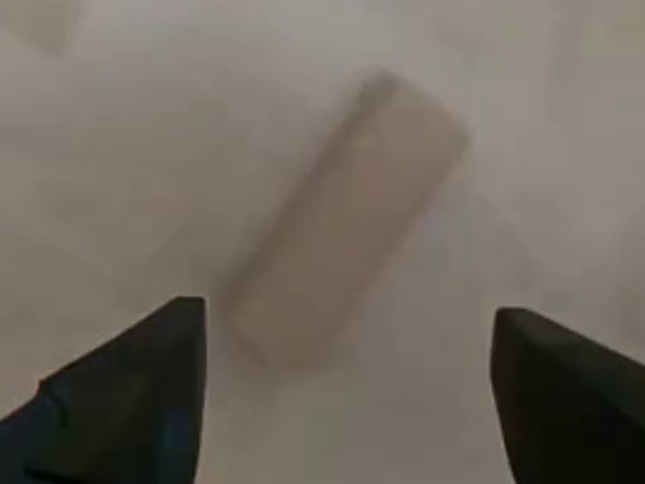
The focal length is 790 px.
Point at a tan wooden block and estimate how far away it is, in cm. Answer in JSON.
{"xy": [390, 159], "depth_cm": 20.8}
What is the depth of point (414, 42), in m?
0.203
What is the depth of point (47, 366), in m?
0.211
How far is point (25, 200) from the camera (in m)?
0.203
